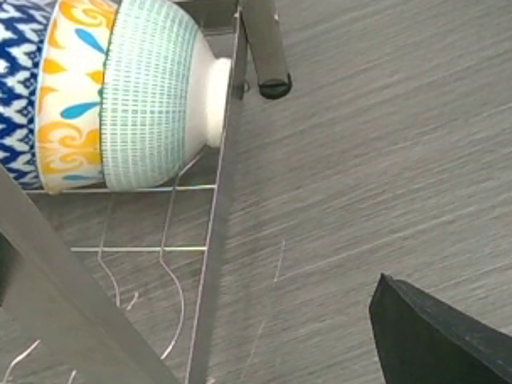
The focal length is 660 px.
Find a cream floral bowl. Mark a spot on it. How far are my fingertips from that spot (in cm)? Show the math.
Where the fingertips would meet: pixel (180, 294), depth ~ 14.9 cm
Cream floral bowl: pixel (81, 26), depth ~ 33.3 cm
Ahead = object depth - fingertip depth = 33.3 - 14.9 = 18.4 cm
Right of the fingertips ~ -5.2 cm
Down from the fingertips ~ -11.3 cm
Distance = sqrt(ahead**2 + right**2 + down**2) = sqrt(18.4**2 + (-5.2)**2 + (-11.3)**2) = 22.2 cm
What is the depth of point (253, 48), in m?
0.423
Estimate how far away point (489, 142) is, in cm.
39.2
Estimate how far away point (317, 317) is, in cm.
36.7
